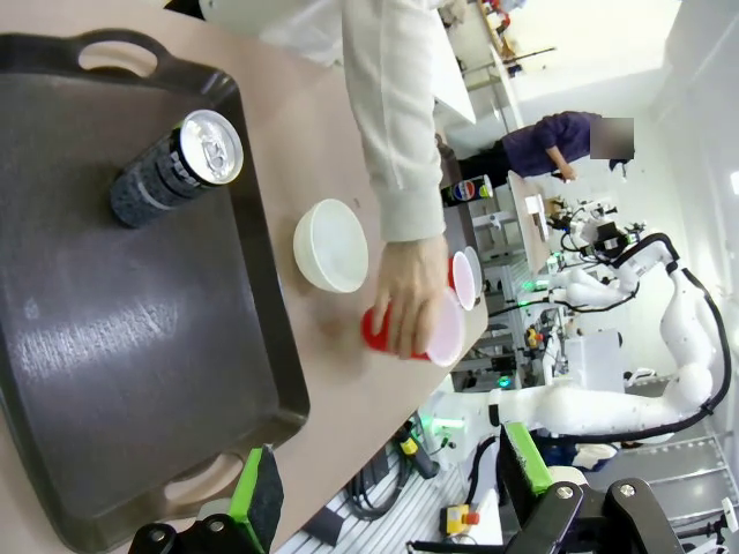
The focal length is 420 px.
Q: the depth at the tray at 105,347 in mm? Just the number.
A: 266
Q: Camera-to-point at 322,75 range in mm? Just the number.
A: 602
Q: I'd like to know which is nearer the camera: the point at 567,413 or the point at 322,149.
A: point at 322,149
Q: Check: the point at 148,311 nearer than 200 millimetres to camera?
A: No
Q: Looking at this photo, is the point at 208,201 farther from the camera than the point at 141,272?
A: Yes
